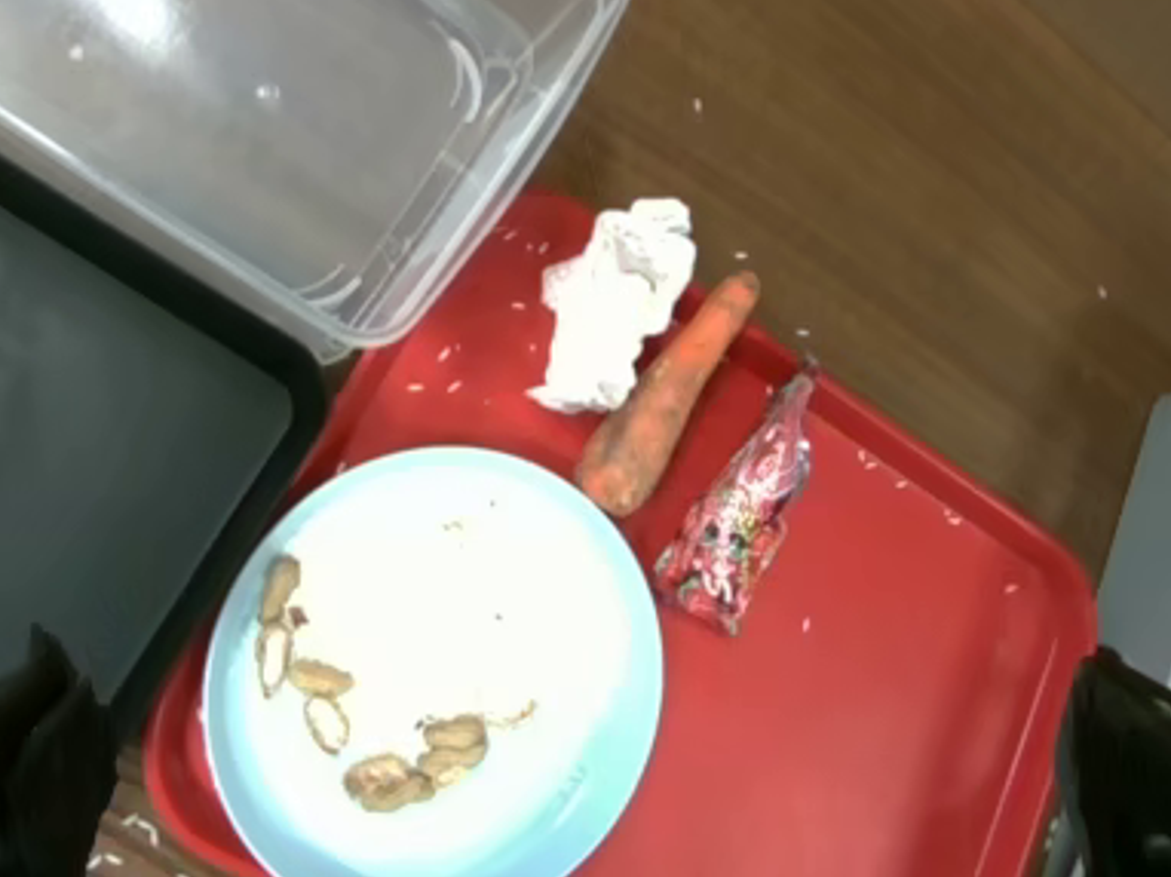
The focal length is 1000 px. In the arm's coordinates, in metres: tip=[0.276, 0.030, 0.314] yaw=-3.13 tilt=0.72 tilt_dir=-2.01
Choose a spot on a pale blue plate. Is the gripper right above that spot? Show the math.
Pale blue plate: at (492, 608)
Where the gripper would land: (288, 573)
Error right in the image ≈ 0.084 m
Error up in the image ≈ -0.015 m
Image right, in the arm's axes = (cos(yaw), sin(yaw)) = (cos(-3.13), sin(-3.13)) = (-1.000, -0.012)
Image up, in the arm's axes = (-sin(yaw), cos(yaw)) = (0.012, -1.000)
Move = error right × image right + error up × image up = 0.084 × (-1.000, -0.012) + (-0.015) × (0.012, -1.000) = (-0.084, 0.014) m
Target = tip + move = (0.276, 0.030) + (-0.084, 0.014) = (0.192, 0.044) m
Distance to move = √((-0.084)² + 0.014²) = 0.085 m
Lined up (within 0.02 m)? 0.085 ≥ 0.02, so no
